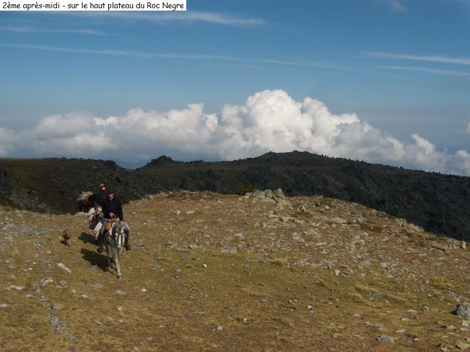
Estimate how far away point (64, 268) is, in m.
12.03
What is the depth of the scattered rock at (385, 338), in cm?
680.0
